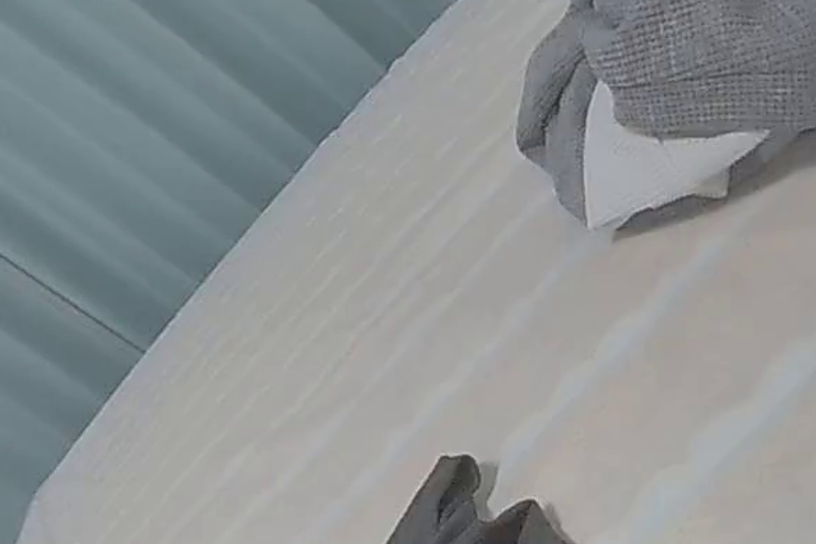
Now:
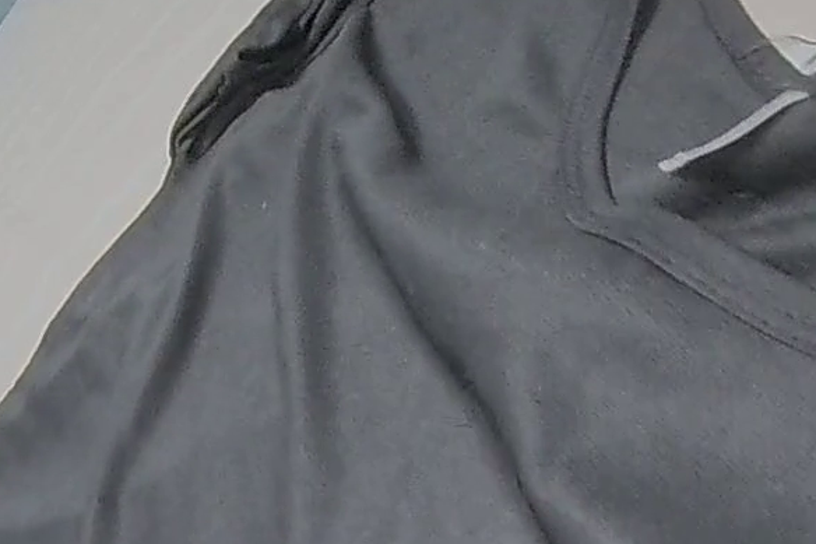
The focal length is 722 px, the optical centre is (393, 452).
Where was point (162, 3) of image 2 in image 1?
[237, 496]
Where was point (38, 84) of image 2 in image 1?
[127, 508]
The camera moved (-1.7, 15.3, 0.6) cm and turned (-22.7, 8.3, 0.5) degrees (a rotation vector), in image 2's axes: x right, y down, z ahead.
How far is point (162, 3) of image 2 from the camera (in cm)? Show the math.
Same point in image 1: (237, 496)
Lens distortion: too large to triangulate
Depth by eye ≈ 43.9 cm
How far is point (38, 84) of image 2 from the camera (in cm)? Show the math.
Same point in image 1: (127, 508)
Lens distortion: too large to triangulate
Depth by eye ≈ 62.4 cm
